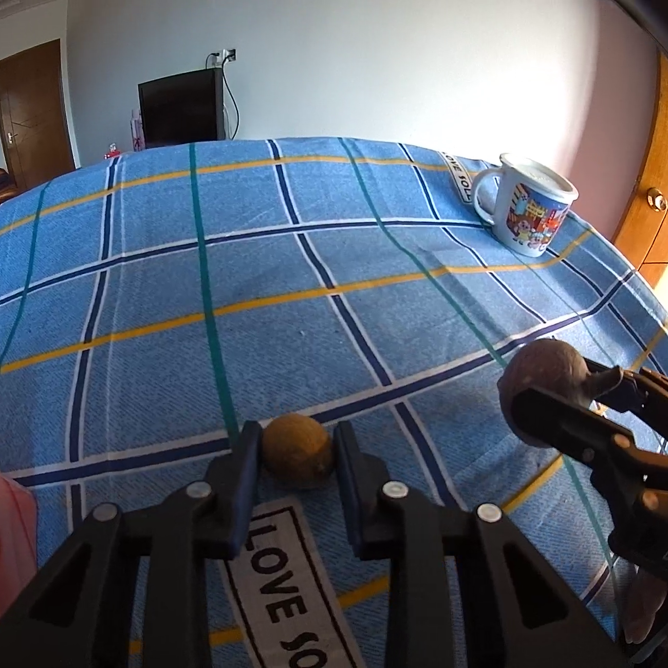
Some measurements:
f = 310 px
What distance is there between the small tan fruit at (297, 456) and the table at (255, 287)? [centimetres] Around 12.2 centimetres.
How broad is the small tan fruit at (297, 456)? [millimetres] Around 25 millimetres across.
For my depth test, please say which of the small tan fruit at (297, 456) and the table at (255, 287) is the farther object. Looks like the table.
